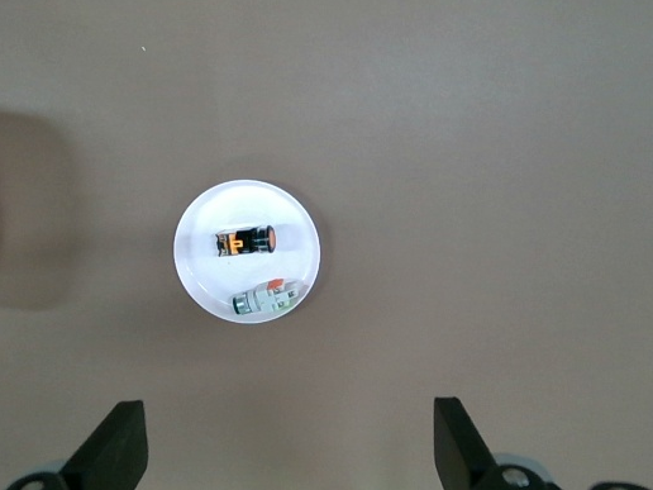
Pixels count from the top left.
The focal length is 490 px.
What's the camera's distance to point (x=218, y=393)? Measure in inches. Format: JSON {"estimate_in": 26.5}
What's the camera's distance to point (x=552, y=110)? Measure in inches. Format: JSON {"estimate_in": 23.4}
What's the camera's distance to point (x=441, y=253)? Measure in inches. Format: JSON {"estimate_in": 24.9}
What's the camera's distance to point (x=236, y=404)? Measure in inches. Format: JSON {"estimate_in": 26.6}
